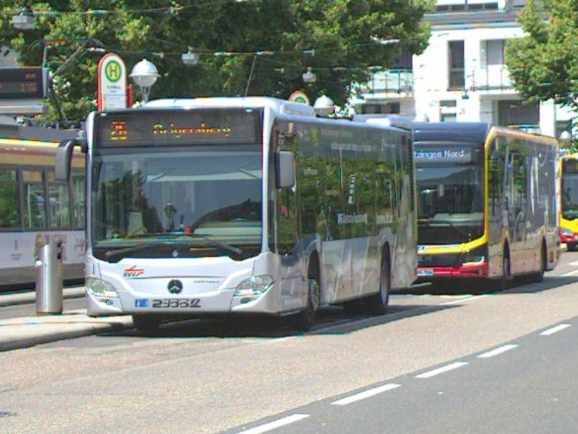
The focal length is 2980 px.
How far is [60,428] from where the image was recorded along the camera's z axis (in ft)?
70.1

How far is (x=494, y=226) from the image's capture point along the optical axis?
186ft

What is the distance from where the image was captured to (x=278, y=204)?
1532 inches

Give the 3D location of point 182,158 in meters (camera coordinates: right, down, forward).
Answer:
(-1.36, -0.75, 38.04)

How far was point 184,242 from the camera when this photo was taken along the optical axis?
38.0 meters

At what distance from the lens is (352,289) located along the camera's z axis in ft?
135

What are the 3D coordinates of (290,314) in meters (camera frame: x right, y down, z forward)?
(0.01, 1.23, 38.02)

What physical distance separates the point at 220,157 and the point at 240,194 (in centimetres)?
94

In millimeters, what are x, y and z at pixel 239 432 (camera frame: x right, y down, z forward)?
(-348, 1520, 21213)

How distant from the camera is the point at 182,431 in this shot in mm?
21370

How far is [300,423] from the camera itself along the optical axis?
2230cm

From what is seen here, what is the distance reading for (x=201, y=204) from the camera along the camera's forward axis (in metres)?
40.5

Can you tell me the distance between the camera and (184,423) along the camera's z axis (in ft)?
73.3
